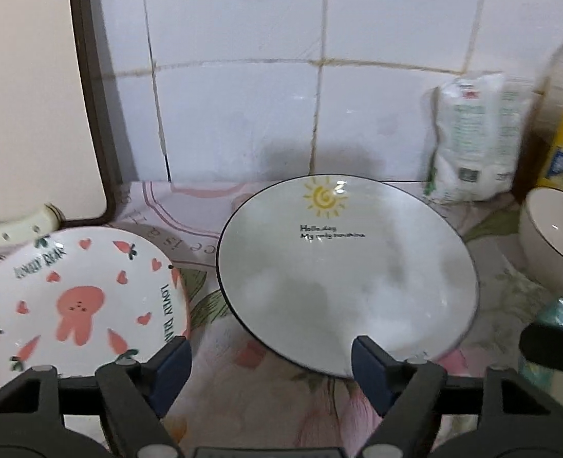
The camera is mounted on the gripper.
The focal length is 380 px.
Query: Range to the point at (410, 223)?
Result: 33.1 cm
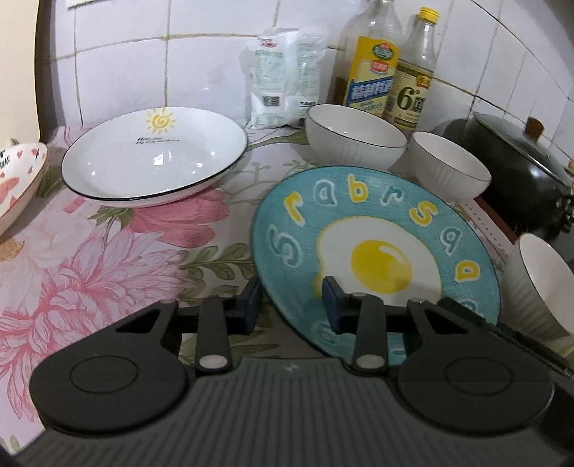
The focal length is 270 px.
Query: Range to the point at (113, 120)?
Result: 26.7 cm
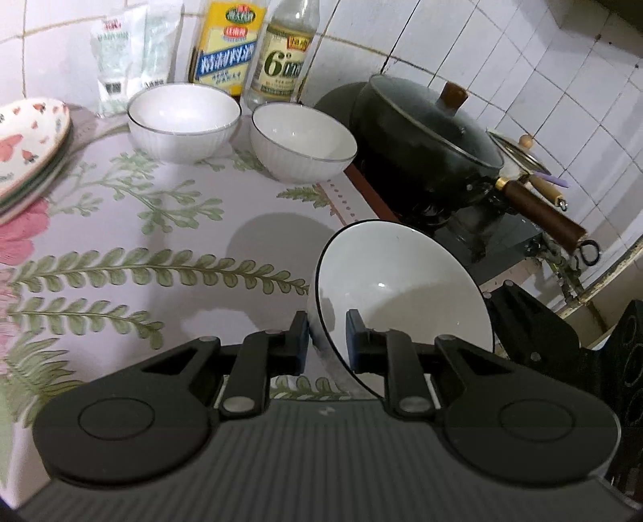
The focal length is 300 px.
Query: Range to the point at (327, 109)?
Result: 52.9 cm
